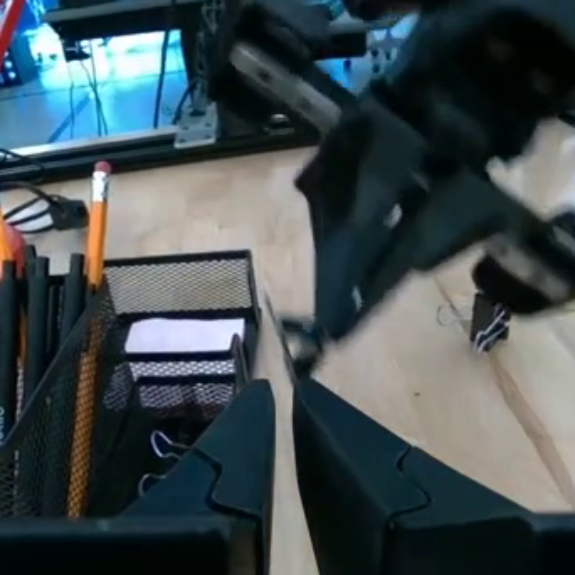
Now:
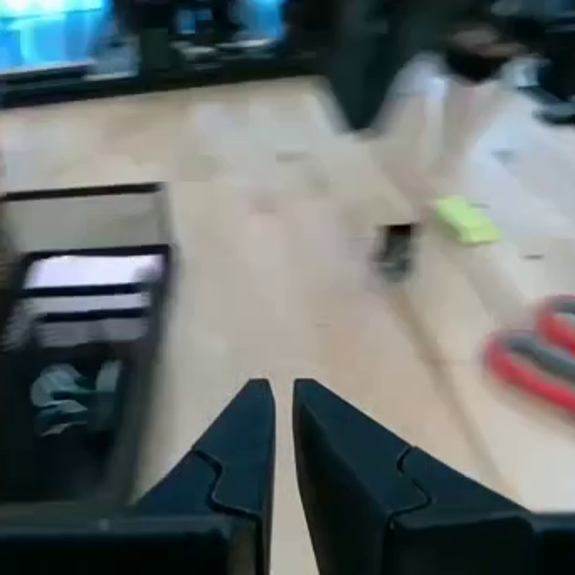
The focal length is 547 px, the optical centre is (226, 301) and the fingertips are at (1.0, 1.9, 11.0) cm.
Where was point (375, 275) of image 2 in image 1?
[469, 343]
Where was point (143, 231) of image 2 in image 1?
[231, 295]
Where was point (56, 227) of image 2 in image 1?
[147, 292]
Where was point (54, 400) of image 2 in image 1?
[151, 463]
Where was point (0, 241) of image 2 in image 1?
[105, 309]
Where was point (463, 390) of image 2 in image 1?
[570, 468]
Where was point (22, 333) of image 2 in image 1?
[121, 396]
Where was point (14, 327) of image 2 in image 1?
[113, 389]
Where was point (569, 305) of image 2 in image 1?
out of view
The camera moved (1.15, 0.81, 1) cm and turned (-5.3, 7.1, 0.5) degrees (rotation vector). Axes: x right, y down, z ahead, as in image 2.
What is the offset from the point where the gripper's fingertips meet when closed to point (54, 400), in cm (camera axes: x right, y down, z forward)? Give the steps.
In image 1: (151, 463)
Lens distortion: small
Without the rotation = (151, 463) rotated by (5.3, -7.1, -0.5) degrees = (84, 413)
Disparity in x = 84 − 54 = 30 px
Pixels from centre = 84 − 226 = -142 px
Depth = (focal length × move right − pixels from centre × move ahead) ÷ disparity = (547 × 1.15 − (-142) × 1) ÷ 30 = (629.05 − (-142)) ÷ 30 = 771.05 ÷ 30 = 25.7 cm
Right of the camera = (x − centre x) × depth ÷ focal length = (54 − 226) × 25.7 ÷ 547 = -8.1 cm
Down from the camera = (y − centre y) × depth ÷ focal length = (400 − 301) × 25.7 ÷ 547 = 4.7 cm
From the fingertips = (right, down, depth) − fingertips = (-8.1, 4.7, 25.7) − (1.0, 1.9, 11.0) = (-9.1, 2.8, 14.7) cm
Between the fingers? no
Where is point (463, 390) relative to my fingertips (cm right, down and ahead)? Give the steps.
In image 1: (570, 468)
Lens distortion: small, but the shift is too small to rely on once the turn is undone
Depth ≈ 25.3 cm
Right of the camera = (x − centre x) × depth ÷ focal length = (463 − 226) × 25.3 ÷ 547 = 11.0 cm
Down from the camera = (y − centre y) × depth ÷ focal length = (390 − 301) × 25.3 ÷ 547 = 4.1 cm
From the fingertips = (right, down, depth) − fingertips = (11.0, 4.1, 25.3) − (1.0, 1.9, 11.0) = (10.0, 2.2, 14.3) cm
Between the fingers? no
